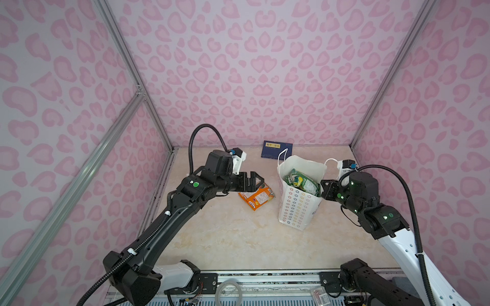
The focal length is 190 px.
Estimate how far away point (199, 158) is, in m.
1.190
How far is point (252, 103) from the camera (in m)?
1.036
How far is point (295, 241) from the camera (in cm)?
85.2
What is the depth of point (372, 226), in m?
0.476
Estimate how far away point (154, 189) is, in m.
1.079
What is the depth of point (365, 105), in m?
1.058
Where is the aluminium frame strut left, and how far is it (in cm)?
(138, 99), 88.2 cm
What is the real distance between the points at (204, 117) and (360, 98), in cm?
86.6
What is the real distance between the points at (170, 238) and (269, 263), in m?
0.502
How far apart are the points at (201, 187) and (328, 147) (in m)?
0.984
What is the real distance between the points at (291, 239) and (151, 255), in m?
0.621
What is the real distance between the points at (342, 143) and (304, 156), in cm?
28.7
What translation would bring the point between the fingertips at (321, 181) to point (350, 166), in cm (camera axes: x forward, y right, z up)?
-11.3, 5.0, 6.0
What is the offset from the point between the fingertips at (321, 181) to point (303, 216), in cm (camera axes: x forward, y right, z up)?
7.1, -4.9, -15.6
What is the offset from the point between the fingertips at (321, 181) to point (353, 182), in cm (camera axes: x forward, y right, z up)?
-20.4, 1.3, 1.8
